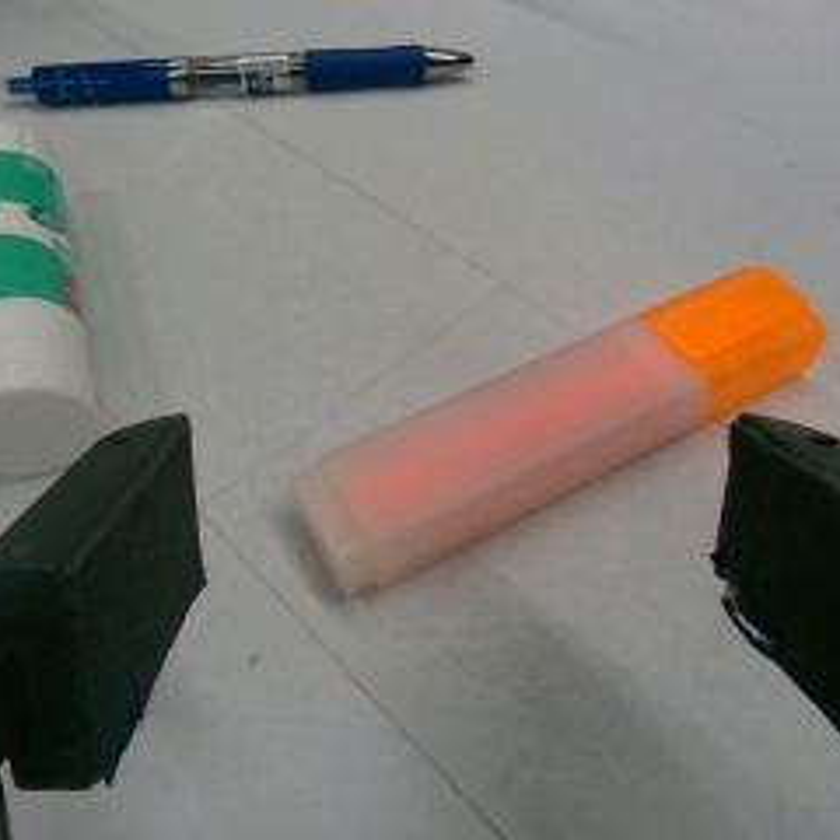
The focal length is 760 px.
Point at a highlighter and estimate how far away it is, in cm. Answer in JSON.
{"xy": [404, 495], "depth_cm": 13.6}
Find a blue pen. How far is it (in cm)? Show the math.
Location: (260, 75)
Endpoints: (9, 88), (470, 62)
Size in the image = √((470 - 9)² + (88 - 62)²) = 462 px
True size ≈ 14.6 cm
Distance from the camera = focal length × true size / size in the image = 760 × 14.6 / 462 = 24.0 cm
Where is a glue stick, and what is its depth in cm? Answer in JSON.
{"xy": [22, 376], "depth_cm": 13.9}
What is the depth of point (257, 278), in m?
0.192
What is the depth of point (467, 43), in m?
0.265
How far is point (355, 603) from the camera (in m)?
0.139
